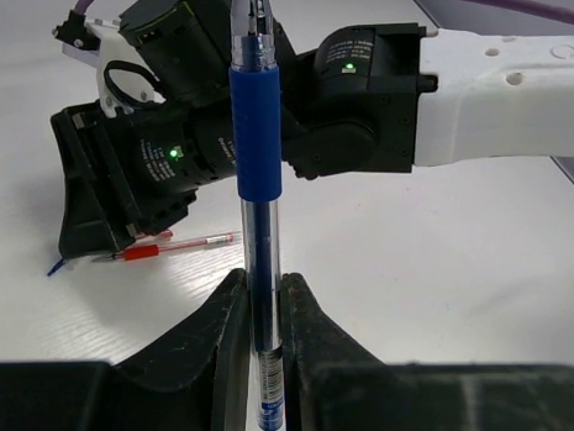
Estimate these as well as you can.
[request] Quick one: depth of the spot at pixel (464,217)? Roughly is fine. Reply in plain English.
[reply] I'd say 60 centimeters.
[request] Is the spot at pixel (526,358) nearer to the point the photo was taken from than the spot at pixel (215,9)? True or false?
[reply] false
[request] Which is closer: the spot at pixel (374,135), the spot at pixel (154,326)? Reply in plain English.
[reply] The spot at pixel (374,135) is nearer.
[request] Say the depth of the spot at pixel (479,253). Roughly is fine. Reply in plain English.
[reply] Close to 58 centimeters.
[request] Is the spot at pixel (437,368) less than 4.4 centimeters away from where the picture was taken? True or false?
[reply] true
